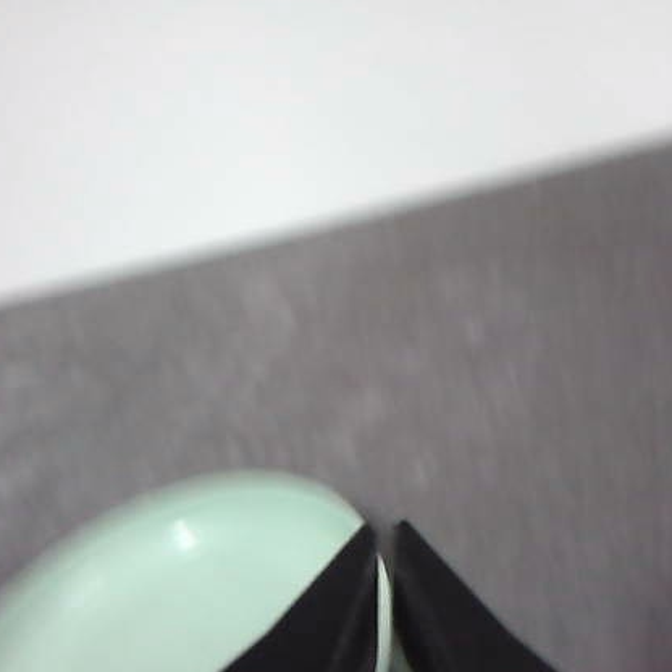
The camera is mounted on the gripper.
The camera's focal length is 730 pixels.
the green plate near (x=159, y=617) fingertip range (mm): 248
